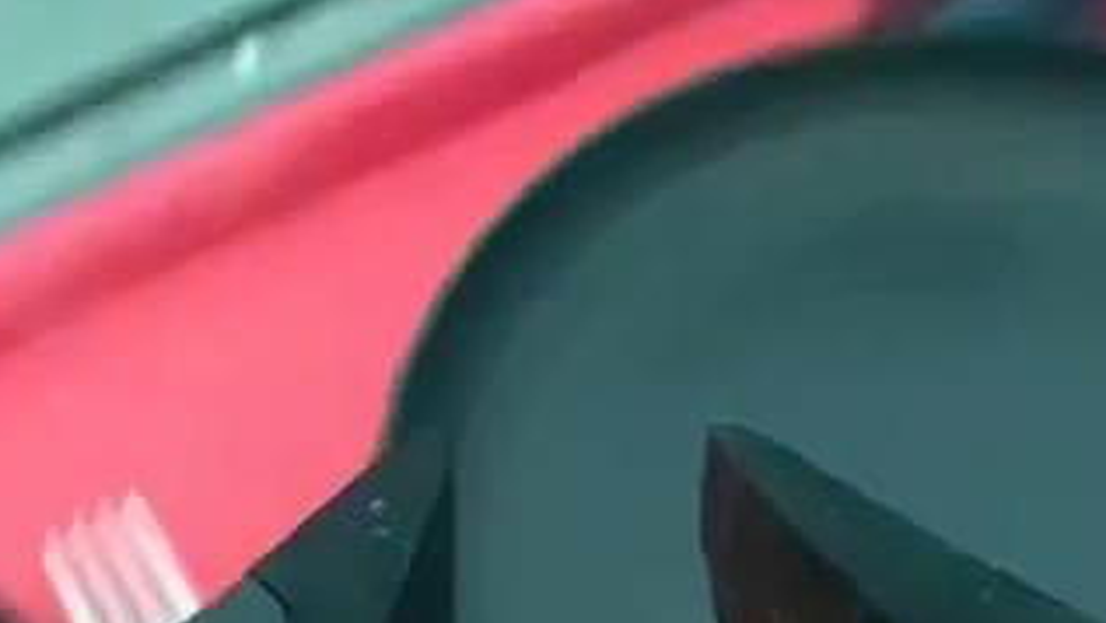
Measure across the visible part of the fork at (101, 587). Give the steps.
Actual size ≈ 2.7 cm
Endpoints: (61, 609), (173, 551)
Size in pixels = √((173 - 61)² + (609 - 551)²) = 126 px
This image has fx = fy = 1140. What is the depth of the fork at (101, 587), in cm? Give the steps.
Depth = focal length × actual size / size in pixels = 1140 × 2.7 / 126 = 24.4 cm
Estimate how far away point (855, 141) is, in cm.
26.4
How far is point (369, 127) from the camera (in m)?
0.298
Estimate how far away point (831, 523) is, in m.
0.080
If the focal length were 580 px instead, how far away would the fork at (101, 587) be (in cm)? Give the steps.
Depth = focal length × actual size / size in pixels = 580 × 2.7 / 126 = 12.4 cm
